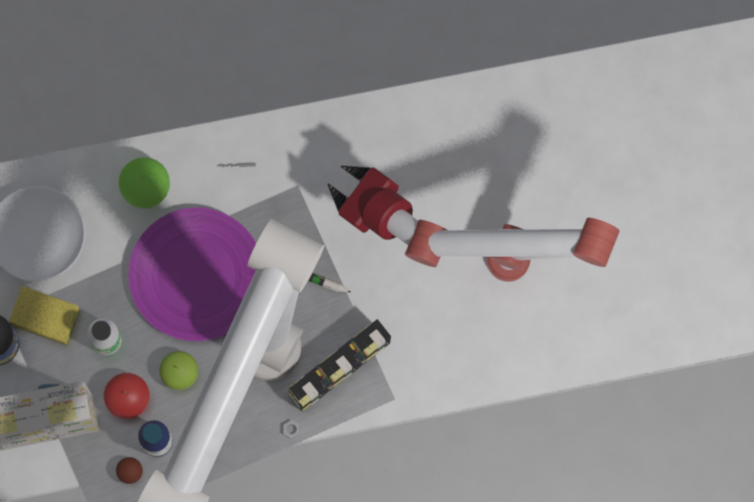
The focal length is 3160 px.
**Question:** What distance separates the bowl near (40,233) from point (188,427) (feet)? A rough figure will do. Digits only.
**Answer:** 2

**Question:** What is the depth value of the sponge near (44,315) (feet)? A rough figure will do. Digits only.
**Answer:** 16

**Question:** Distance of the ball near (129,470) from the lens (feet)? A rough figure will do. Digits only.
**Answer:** 16

